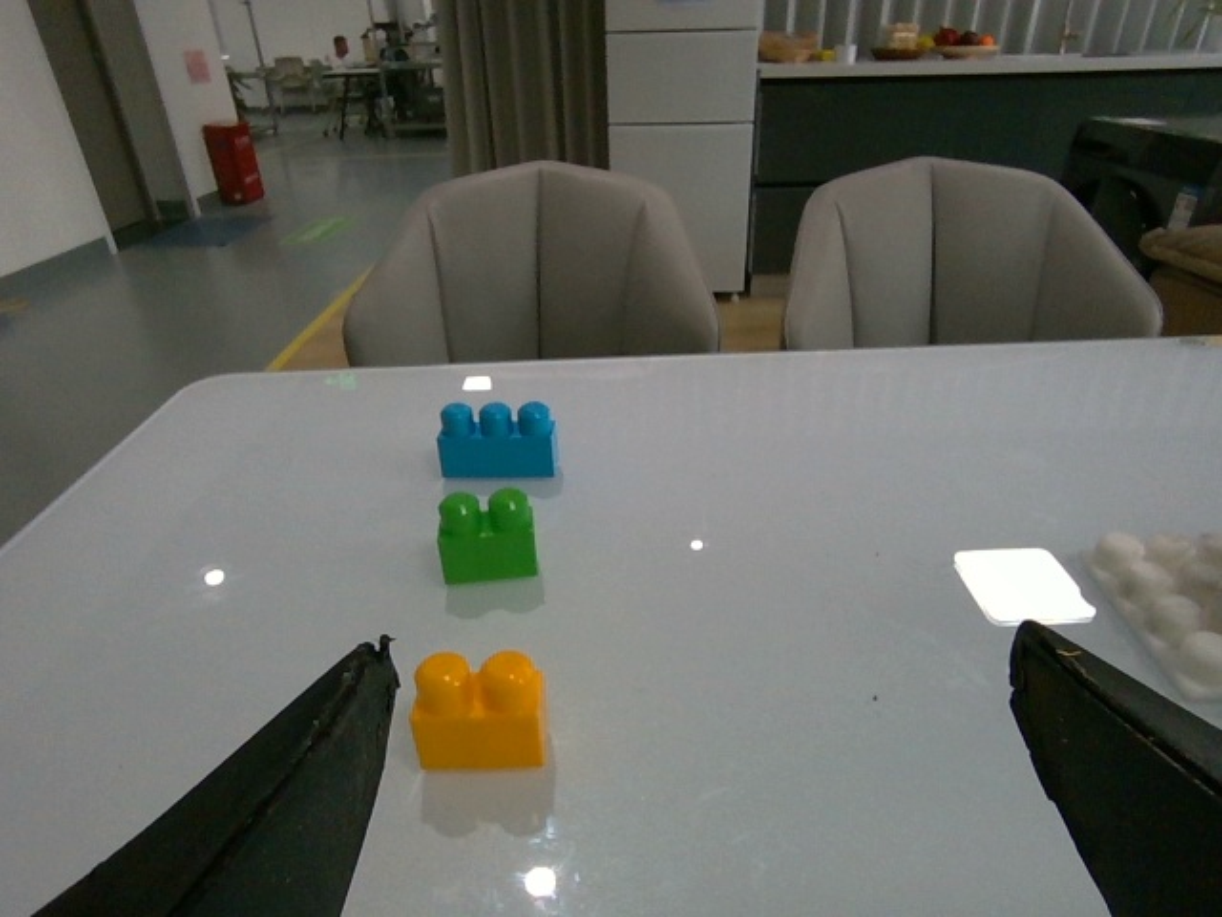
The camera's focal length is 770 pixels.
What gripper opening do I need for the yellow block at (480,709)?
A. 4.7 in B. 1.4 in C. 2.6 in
C. 2.6 in
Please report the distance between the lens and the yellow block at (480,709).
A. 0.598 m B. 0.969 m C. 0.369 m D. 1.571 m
C. 0.369 m
